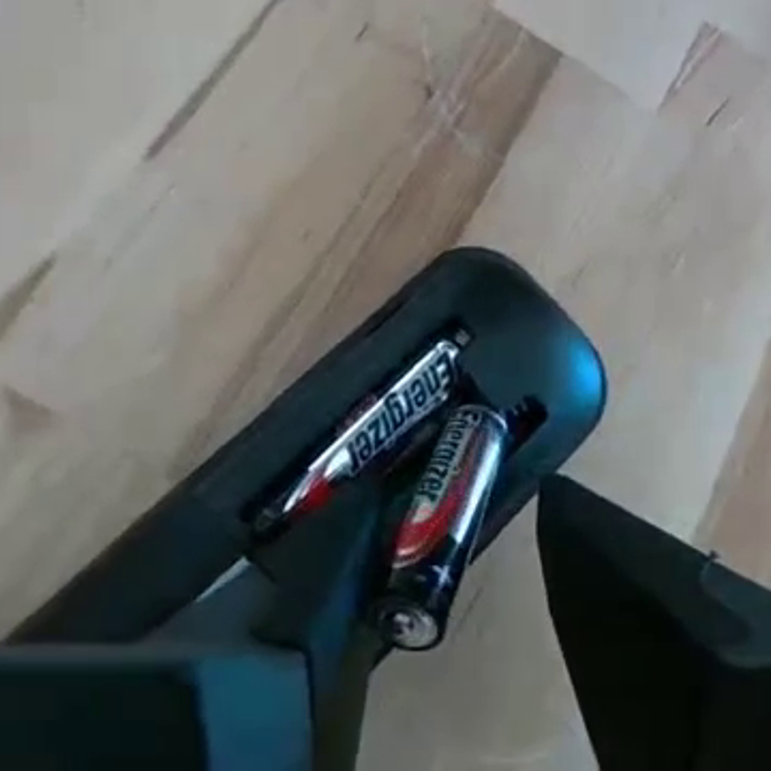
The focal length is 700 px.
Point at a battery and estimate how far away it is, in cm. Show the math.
Position in the image: (446, 512)
Opposite edges: (400, 645), (480, 405)
Apparent size = √((480 - 400)² + (645 - 405)²) = 253 px
True size ≈ 3.6 cm
Distance = focal length · true size / apparent size = 700 · 3.6 / 253 = 10.0 cm
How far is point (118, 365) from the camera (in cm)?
11.0
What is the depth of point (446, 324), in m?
0.110
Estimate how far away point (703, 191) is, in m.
0.147
